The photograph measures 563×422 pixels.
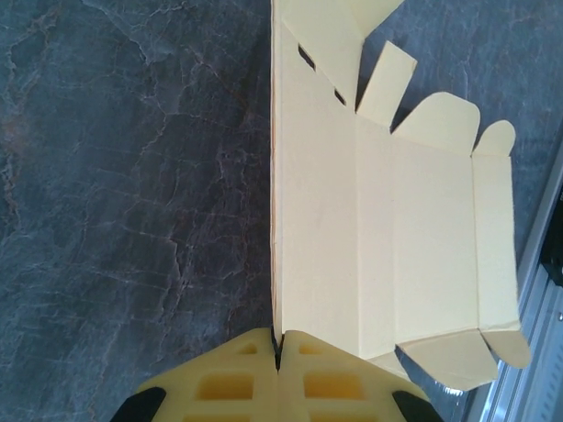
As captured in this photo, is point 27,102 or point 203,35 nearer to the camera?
point 27,102

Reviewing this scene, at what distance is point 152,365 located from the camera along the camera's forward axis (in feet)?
0.52

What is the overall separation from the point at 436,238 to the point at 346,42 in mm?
150

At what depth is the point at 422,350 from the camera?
0.24 m

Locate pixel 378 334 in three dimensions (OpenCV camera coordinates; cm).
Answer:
(5.9, 7.5, 21.7)

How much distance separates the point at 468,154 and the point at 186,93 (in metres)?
0.23

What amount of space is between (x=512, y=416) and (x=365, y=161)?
11.73 inches

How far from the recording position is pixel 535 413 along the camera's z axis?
0.37 meters

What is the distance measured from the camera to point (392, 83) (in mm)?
229

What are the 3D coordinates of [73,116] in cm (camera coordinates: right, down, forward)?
(-8.4, -3.8, 14.3)

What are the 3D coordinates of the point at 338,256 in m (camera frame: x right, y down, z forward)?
(0.029, 0.023, 0.182)

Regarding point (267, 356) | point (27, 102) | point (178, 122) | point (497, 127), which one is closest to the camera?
point (267, 356)

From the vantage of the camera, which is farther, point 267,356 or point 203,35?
point 203,35

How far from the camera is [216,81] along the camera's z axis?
0.18 metres

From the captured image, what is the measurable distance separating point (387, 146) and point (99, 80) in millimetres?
172

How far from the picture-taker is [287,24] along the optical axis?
0.459ft

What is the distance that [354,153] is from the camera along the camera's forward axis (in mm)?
216

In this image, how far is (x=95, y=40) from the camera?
0.485ft

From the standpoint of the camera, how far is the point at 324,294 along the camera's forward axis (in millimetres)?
164

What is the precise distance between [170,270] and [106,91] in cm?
8.2

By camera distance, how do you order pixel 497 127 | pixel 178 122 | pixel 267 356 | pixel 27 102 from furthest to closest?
pixel 497 127 > pixel 178 122 > pixel 27 102 > pixel 267 356

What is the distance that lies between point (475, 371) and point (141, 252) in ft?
0.75

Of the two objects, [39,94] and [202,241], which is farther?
[202,241]
